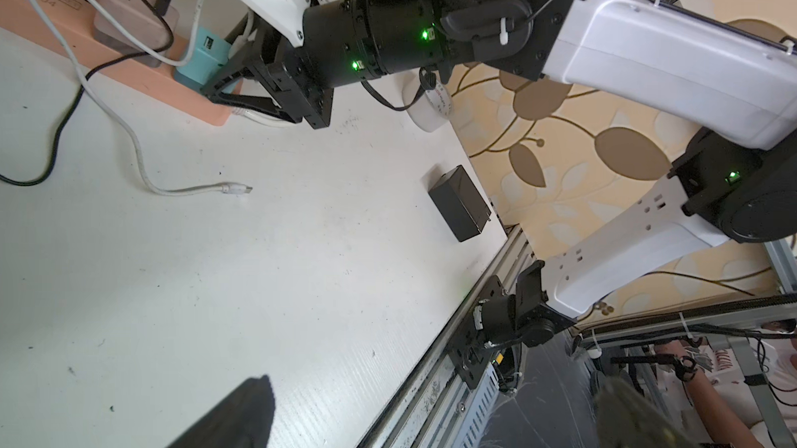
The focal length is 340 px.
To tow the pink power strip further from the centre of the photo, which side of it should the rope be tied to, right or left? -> left
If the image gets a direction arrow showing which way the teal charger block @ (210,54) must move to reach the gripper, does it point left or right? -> right
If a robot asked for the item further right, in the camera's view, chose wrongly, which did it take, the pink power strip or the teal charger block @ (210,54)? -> the pink power strip
